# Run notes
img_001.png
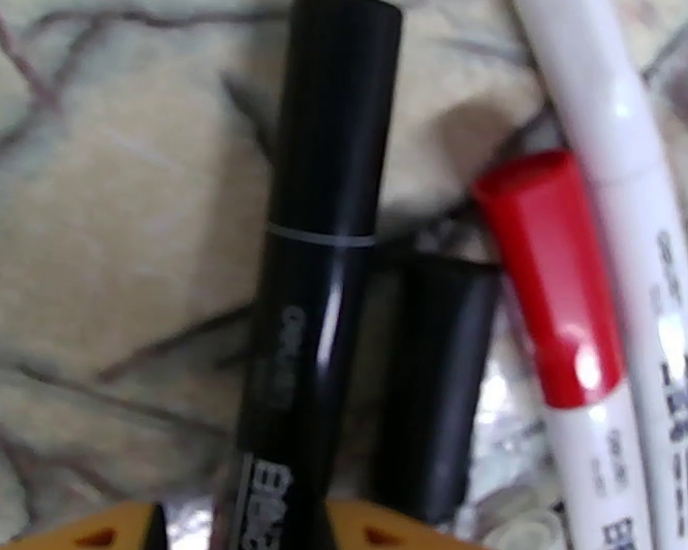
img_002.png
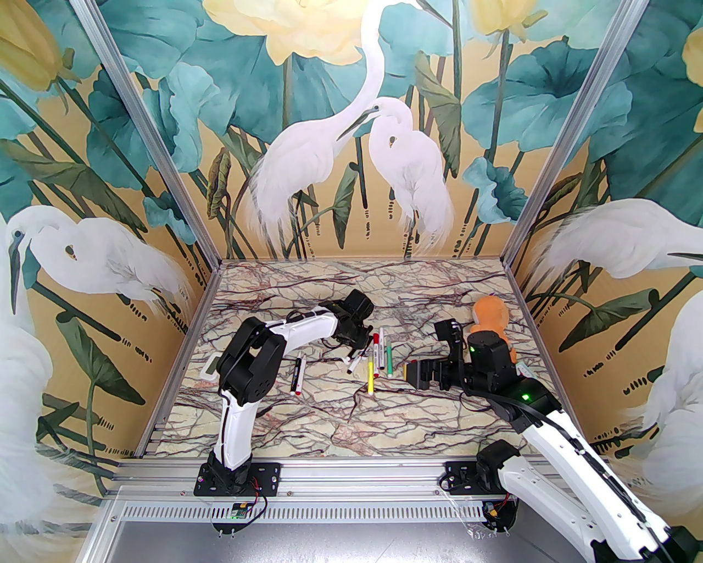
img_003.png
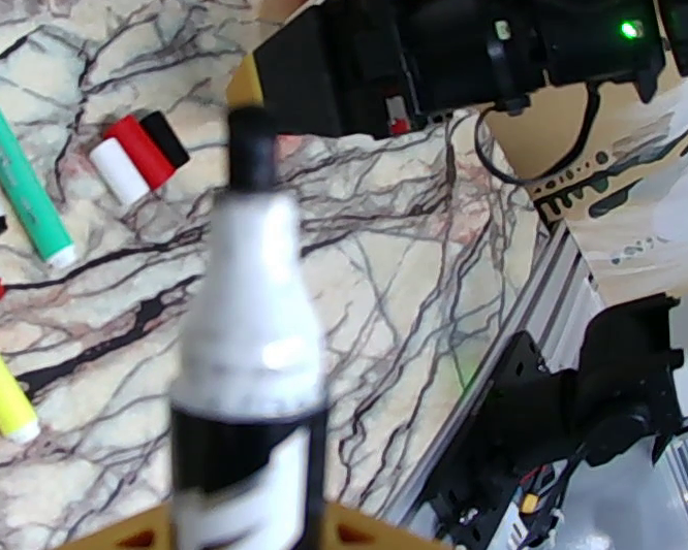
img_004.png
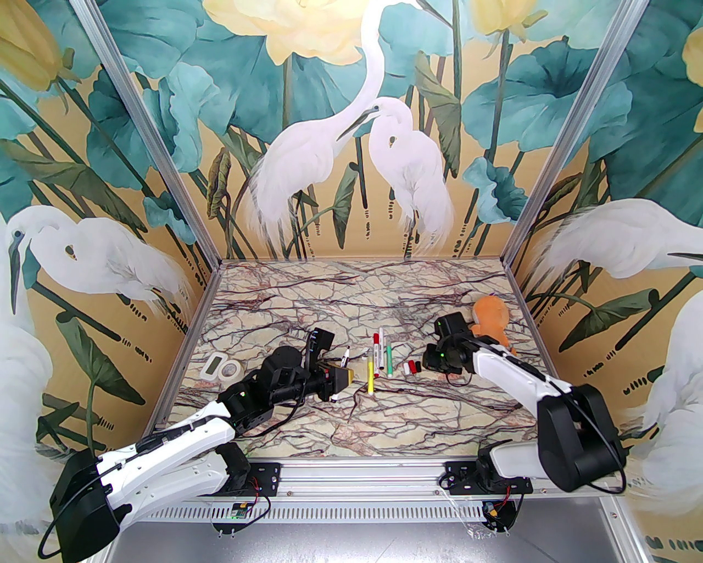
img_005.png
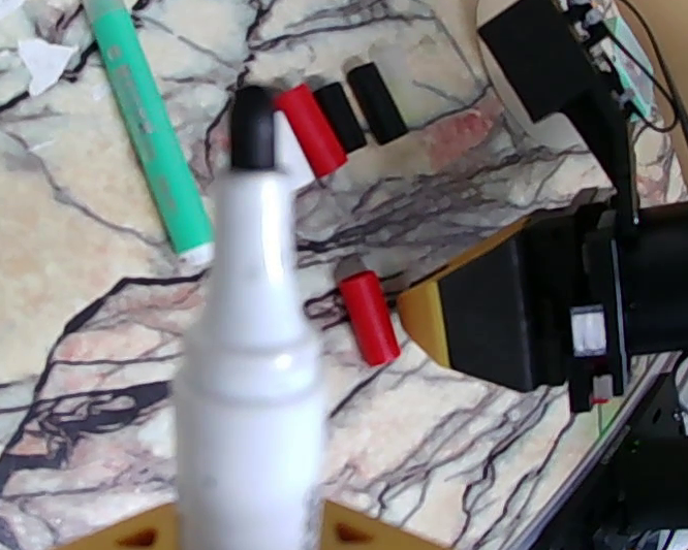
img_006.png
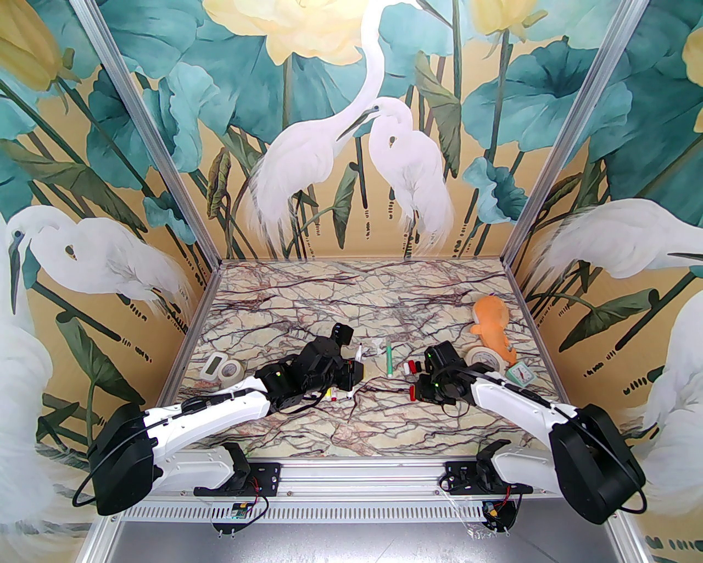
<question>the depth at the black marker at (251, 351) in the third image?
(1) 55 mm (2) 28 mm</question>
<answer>1</answer>
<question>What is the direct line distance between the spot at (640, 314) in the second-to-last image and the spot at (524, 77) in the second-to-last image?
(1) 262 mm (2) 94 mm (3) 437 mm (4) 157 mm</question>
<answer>2</answer>
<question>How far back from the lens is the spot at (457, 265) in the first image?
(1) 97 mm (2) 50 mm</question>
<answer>1</answer>
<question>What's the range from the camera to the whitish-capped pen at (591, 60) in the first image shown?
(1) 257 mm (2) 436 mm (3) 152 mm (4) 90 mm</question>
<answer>4</answer>
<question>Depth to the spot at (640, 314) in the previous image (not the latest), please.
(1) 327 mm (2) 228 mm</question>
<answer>2</answer>
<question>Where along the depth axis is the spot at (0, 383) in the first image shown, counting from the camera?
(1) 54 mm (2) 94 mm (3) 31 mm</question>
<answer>2</answer>
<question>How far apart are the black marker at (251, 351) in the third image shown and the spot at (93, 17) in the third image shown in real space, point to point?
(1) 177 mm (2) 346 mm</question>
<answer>2</answer>
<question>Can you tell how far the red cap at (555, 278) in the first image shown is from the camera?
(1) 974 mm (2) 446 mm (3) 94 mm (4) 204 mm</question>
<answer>3</answer>
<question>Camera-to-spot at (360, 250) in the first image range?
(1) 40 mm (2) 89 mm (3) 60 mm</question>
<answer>2</answer>
